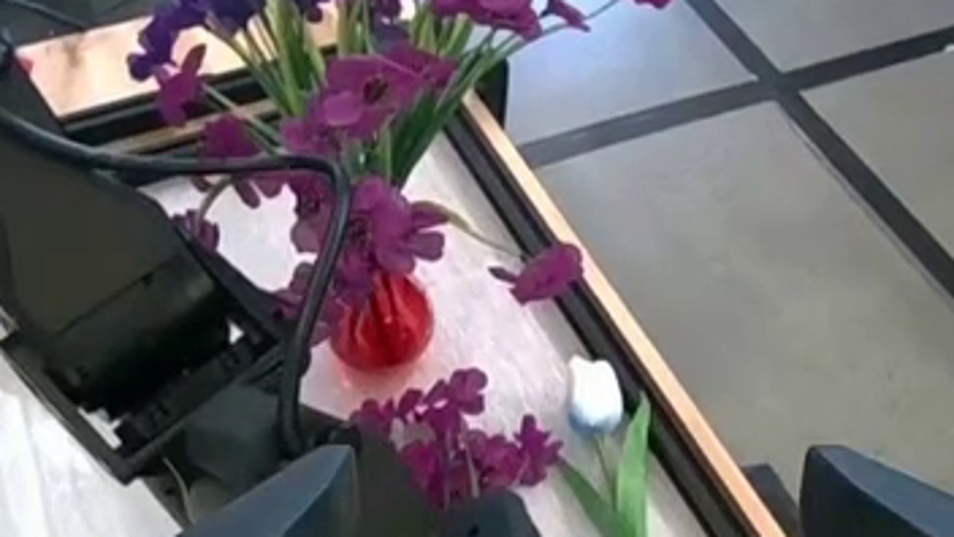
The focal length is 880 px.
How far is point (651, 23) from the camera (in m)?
2.179
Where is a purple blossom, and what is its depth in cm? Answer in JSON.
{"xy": [551, 272], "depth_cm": 35.9}
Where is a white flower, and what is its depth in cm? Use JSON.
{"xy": [597, 402], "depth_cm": 52.3}
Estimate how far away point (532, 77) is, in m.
2.025
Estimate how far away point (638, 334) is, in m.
0.574
